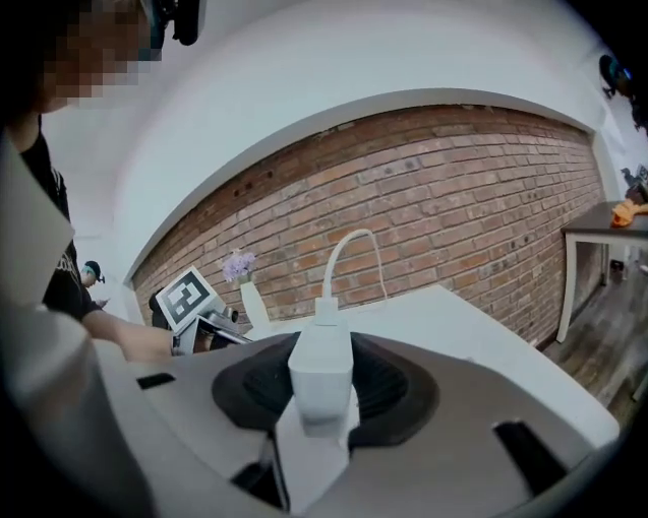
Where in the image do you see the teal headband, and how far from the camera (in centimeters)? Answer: I can't answer that: there isn't a teal headband in the photo.
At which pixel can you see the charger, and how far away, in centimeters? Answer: <321, 370>, 6.9 centimetres
